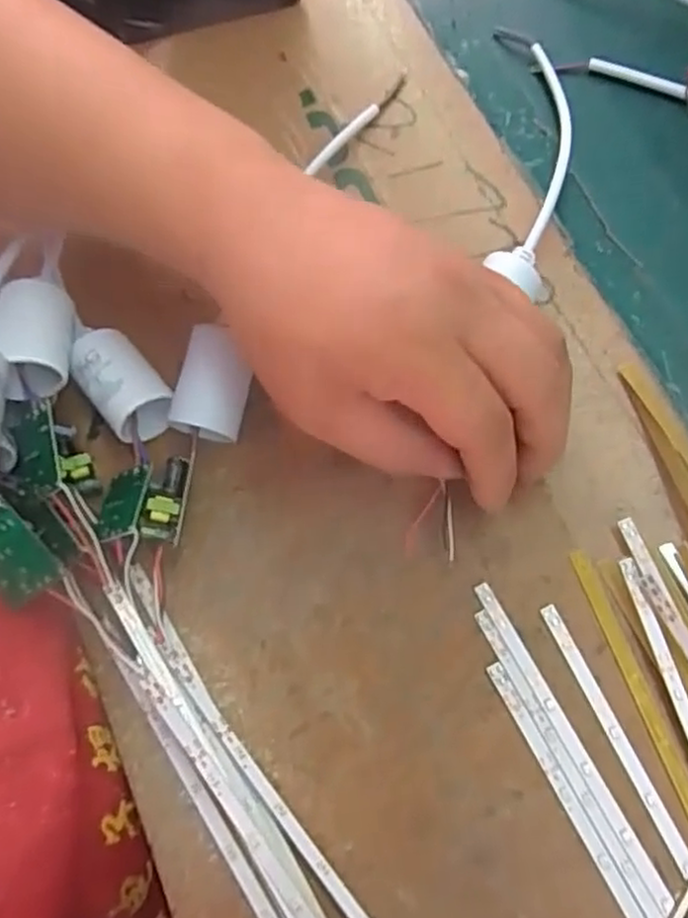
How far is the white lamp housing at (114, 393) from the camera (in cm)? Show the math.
Opposite edges: (82, 332), (161, 435)
True size ~ 5.5 cm
Size in the image = sqrt((161 - 82)**2 + (435 - 332)**2) = 130 px
Focal length ~ 700 px
Depth = focal length * true size / size in the image = 700 * 5.5 / 130 = 29.6 cm
